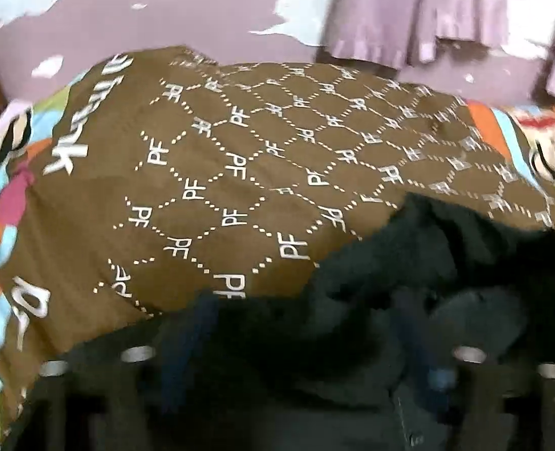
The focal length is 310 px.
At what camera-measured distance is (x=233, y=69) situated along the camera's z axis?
543 millimetres

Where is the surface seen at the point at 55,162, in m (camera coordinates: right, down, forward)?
(-0.319, -0.085, 0.353)

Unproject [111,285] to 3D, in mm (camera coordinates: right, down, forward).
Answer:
(-146, 53, 241)

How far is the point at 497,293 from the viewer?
6.48 inches

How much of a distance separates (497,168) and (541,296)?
0.26 metres

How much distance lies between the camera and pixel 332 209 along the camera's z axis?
32.9 centimetres

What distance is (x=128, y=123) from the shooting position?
0.37 metres

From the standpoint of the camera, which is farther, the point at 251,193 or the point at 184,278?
the point at 251,193

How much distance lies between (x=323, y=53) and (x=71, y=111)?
58.0cm

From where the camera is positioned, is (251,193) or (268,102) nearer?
(251,193)

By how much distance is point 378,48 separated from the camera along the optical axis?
1.971 ft

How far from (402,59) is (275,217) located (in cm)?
54.5

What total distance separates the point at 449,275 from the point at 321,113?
0.40 meters

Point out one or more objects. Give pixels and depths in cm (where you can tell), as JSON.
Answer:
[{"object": "brown patterned cover", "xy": [249, 154], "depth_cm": 39.5}, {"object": "large black padded jacket", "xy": [401, 276]}]

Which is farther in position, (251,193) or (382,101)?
(382,101)

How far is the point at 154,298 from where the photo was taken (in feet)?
0.75

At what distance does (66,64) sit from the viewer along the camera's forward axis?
60.9 centimetres

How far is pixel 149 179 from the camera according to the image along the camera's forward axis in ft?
1.15
